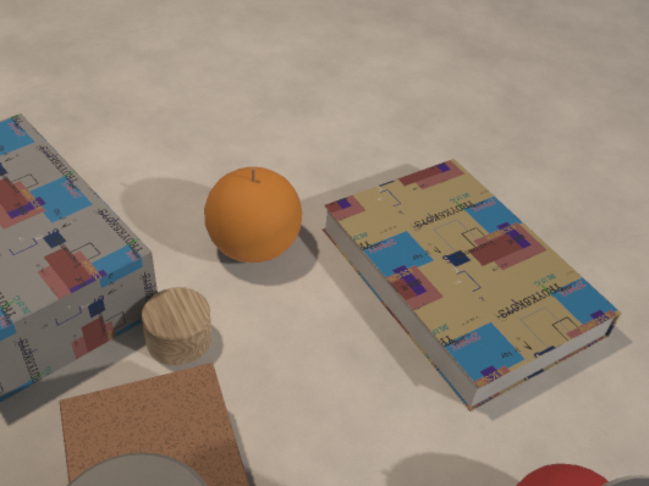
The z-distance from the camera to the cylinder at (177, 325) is 43.7 centimetres.
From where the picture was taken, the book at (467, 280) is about 48.2 centimetres away.
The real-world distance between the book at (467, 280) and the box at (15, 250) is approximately 28.1 centimetres.
